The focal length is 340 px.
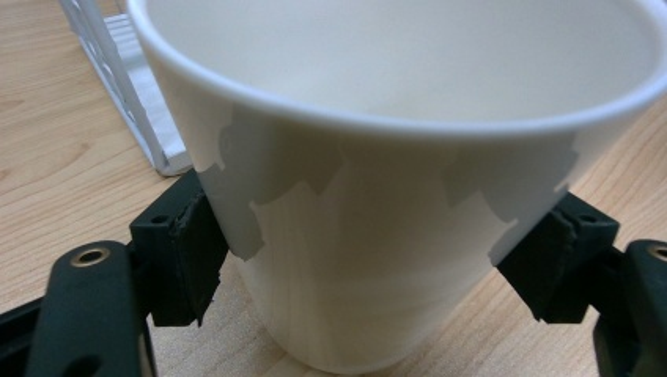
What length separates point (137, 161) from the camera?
0.16 m

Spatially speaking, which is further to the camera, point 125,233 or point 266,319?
point 125,233

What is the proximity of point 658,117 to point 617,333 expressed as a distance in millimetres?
216

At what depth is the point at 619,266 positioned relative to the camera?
0.07 metres

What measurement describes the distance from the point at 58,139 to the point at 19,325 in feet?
0.48

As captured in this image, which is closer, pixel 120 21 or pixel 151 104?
pixel 151 104

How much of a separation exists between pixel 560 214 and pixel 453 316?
6.3 centimetres

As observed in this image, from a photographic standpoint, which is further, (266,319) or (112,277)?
(266,319)

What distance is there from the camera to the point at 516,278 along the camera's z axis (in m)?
0.09

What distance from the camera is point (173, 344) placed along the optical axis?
0.361 feet

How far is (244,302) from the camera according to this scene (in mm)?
120

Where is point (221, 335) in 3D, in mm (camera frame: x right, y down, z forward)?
(-37, 49, 113)

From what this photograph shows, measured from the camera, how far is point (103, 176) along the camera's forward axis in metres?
0.16

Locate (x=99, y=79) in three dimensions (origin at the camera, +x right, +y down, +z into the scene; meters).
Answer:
(-0.141, -0.066, 0.206)

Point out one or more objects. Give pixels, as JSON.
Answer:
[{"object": "white cup", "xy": [394, 181]}]

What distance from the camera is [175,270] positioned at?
7.0 centimetres

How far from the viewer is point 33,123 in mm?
177

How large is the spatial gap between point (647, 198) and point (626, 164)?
0.02 metres
